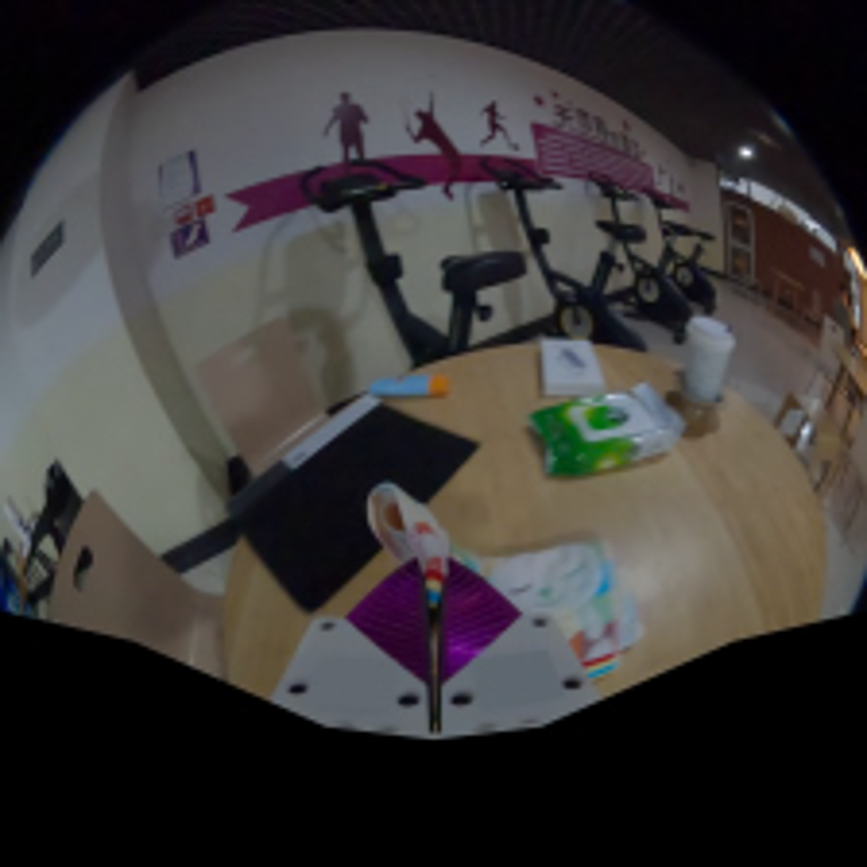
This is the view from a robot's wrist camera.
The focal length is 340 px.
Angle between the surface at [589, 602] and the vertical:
86°
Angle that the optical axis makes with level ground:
38°
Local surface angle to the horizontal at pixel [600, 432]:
8°
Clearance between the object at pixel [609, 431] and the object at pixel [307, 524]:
0.082 m
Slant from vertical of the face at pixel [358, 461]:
86°
